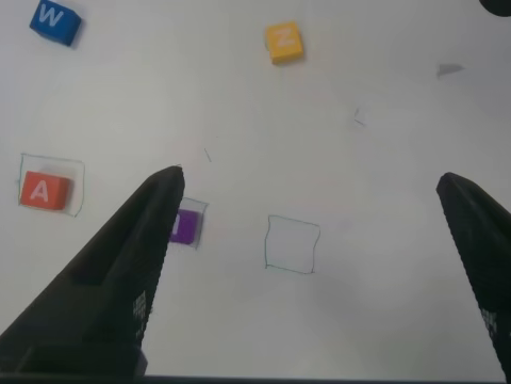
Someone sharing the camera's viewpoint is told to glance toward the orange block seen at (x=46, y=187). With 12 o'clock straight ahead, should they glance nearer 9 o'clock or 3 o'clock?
9 o'clock
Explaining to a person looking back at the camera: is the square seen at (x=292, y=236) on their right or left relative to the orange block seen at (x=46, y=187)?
left
